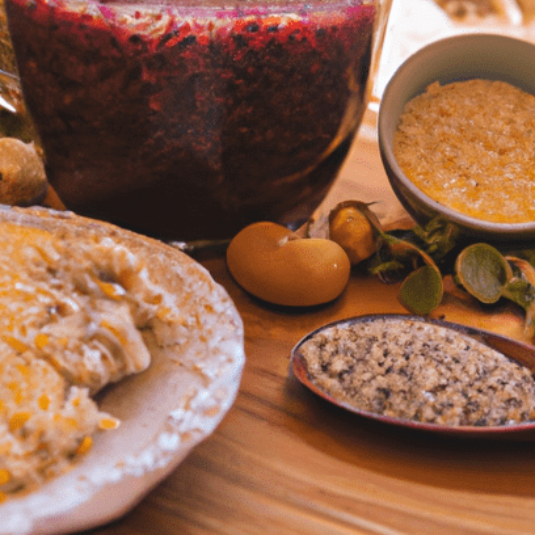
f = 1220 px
Quick one: depth of the glass mug at 180,53? Measure in cm. No need to be exact. Number only.
Answer:
28
the depth at the green leaf at 483,272? Measure in cm. No need to be exact. Number only.
Answer:
30
Between the glass mug at 180,53 and the green leaf at 483,272, how far is it? Measure in cm. No need to be exact. Number only.
Answer:
9
Which is more close to camera, pixel 277,131 or pixel 26,272?
Answer:
pixel 26,272
Measure the straight-line distance from pixel 255,344 to pixel 277,131. Measure in cm. No need to be exact. Number only.
Answer:
5
